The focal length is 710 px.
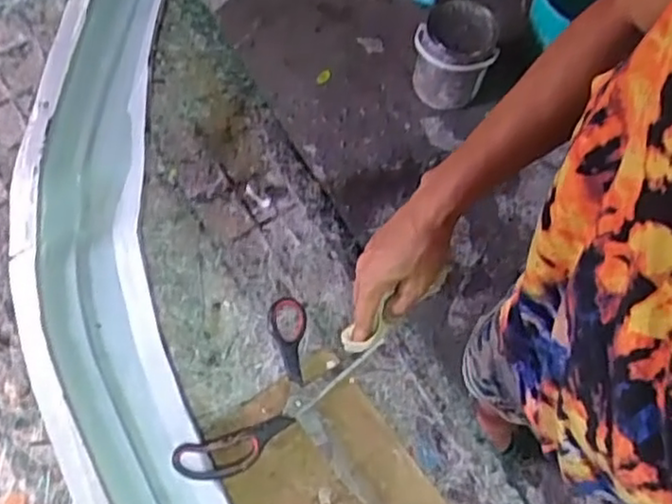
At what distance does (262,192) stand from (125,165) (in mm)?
150

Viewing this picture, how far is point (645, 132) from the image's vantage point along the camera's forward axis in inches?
14.12

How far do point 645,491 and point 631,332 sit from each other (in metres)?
0.153

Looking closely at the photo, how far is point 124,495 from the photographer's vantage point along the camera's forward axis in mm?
655

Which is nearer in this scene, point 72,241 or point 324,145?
point 72,241

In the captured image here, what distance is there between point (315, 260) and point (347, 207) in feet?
2.886

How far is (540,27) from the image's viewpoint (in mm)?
1669

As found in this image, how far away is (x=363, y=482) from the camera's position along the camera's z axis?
0.686 meters

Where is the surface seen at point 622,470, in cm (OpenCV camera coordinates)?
(20.0, 15.3, 49.5)

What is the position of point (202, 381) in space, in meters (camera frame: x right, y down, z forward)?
(-0.136, 0.132, 0.720)

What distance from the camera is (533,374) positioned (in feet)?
2.389

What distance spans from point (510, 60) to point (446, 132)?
242 mm

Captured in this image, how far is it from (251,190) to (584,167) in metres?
0.423

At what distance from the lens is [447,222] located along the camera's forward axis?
0.586 metres

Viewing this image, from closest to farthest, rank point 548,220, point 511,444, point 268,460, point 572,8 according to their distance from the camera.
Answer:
point 548,220
point 268,460
point 511,444
point 572,8

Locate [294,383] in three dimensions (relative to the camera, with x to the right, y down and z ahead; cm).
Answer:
(-4.1, 13.2, 70.8)

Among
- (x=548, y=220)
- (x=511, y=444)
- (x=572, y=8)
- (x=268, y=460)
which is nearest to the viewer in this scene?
(x=548, y=220)

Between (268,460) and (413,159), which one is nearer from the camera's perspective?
(268,460)

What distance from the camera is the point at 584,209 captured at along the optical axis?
474 mm

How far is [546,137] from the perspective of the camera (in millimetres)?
572

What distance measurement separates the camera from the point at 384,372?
2.416 ft

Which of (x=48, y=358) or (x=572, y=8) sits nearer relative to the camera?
(x=48, y=358)

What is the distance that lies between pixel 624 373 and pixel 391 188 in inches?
49.53
